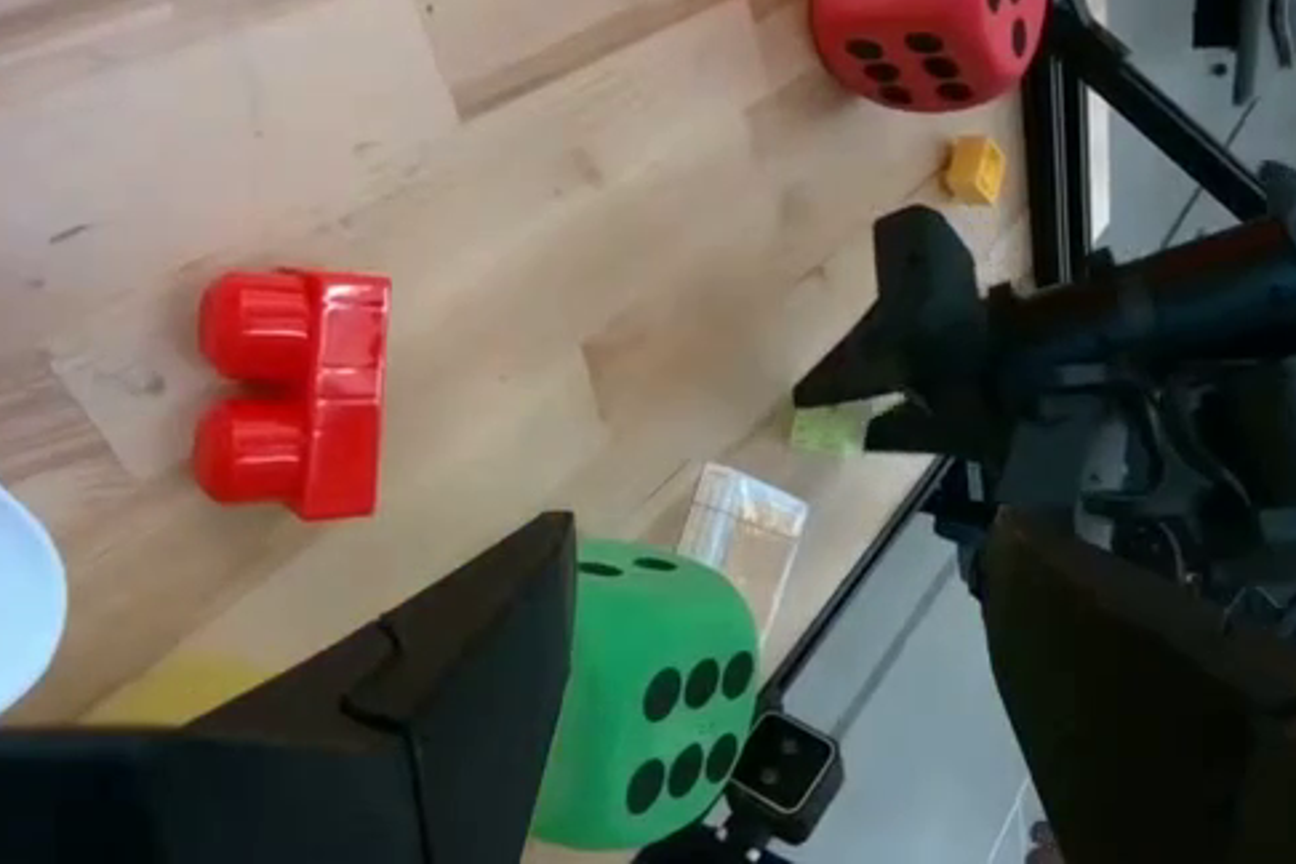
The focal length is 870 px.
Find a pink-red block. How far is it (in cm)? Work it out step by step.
Position in the image: (297, 390)
Endpoints: (284, 504), (296, 269)
Apparent size = sqrt((296 - 284)^2 + (504 - 269)^2) = 235 px
Real size ≈ 5.8 cm
Depth = focal length * real size / apparent size = 870 * 5.8 / 235 = 21.5 cm
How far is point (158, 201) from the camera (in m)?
0.207
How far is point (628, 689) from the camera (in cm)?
25.1
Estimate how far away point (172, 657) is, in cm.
22.6
